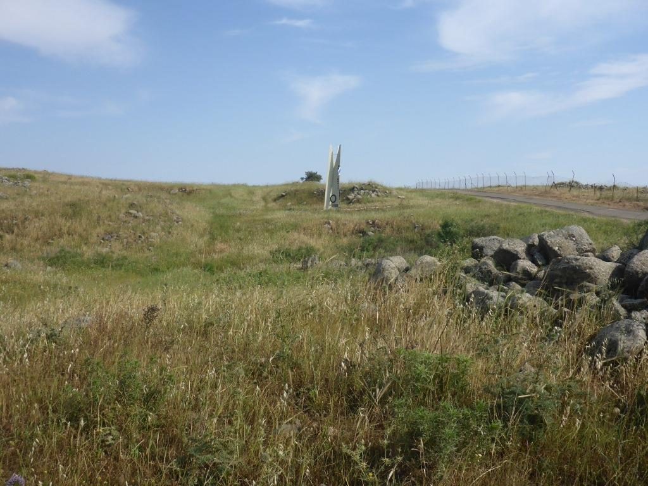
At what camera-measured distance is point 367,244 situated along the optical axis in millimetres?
18797

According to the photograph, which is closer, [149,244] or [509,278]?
[509,278]

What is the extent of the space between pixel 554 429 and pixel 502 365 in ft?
2.61

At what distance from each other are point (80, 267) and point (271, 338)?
14.4 m

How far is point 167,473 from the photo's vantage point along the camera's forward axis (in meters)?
2.99

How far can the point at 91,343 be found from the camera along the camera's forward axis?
446 cm

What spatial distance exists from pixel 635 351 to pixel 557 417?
1.37 metres

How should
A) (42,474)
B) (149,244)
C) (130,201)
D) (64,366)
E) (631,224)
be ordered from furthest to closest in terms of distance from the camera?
(130,201) → (149,244) → (631,224) → (64,366) → (42,474)

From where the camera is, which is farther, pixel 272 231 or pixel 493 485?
pixel 272 231

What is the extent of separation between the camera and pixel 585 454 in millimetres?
3127

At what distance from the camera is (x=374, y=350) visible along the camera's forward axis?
166 inches

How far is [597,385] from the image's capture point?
13.2 feet

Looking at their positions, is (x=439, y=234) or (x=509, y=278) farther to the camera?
(x=439, y=234)

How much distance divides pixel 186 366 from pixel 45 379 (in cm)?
96

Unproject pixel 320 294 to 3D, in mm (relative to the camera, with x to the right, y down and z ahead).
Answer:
(-41, 604, 6203)

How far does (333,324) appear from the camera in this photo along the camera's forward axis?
521 centimetres

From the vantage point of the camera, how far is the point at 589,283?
21.1 ft

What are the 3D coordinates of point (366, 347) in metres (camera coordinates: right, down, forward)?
(0.35, 0.85, 4.31)

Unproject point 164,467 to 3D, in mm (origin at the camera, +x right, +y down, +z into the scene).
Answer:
(-895, 1256, 2967)

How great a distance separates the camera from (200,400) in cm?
352

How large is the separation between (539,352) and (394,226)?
60.8ft

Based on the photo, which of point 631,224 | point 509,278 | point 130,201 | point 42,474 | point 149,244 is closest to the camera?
point 42,474

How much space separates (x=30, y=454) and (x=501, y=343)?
11.0ft
